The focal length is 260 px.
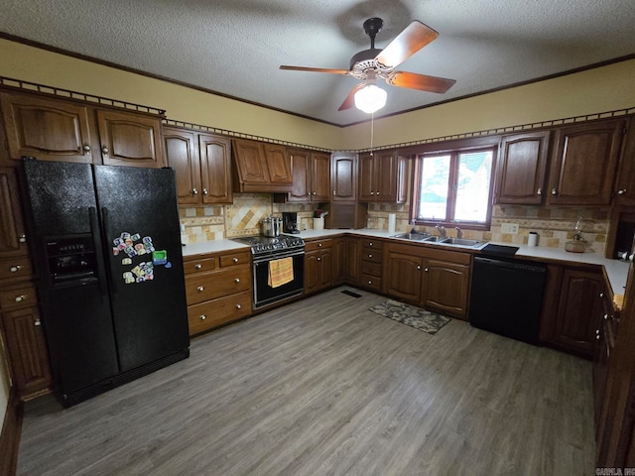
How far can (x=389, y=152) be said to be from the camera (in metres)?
3.86

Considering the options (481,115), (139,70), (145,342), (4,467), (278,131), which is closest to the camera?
(4,467)

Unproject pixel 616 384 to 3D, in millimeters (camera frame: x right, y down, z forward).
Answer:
(1249, 611, 1093)

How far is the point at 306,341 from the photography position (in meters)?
2.64

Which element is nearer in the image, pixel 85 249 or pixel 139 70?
pixel 85 249

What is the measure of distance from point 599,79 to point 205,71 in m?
3.77

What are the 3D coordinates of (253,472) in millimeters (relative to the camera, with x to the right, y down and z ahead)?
(-343, 1257, 1402)

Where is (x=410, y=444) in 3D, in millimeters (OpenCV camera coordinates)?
(552, 1231, 1558)

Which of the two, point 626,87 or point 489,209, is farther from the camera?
point 489,209

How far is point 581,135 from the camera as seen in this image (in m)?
2.39

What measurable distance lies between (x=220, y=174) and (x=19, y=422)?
247 cm

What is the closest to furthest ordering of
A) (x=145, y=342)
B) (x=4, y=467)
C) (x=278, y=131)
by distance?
(x=4, y=467)
(x=145, y=342)
(x=278, y=131)

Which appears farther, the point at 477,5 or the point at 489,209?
the point at 489,209

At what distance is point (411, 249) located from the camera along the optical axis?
3.35 meters

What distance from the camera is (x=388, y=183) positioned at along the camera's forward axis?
3896 millimetres

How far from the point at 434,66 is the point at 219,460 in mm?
3647

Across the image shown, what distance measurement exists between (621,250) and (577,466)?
2044 mm

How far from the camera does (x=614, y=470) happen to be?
1.00m

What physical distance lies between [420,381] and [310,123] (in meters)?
3.73

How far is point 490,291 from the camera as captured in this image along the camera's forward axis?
273 centimetres

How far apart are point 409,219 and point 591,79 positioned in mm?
2273

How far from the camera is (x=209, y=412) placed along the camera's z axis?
70.7 inches

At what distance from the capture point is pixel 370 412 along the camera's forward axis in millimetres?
1794
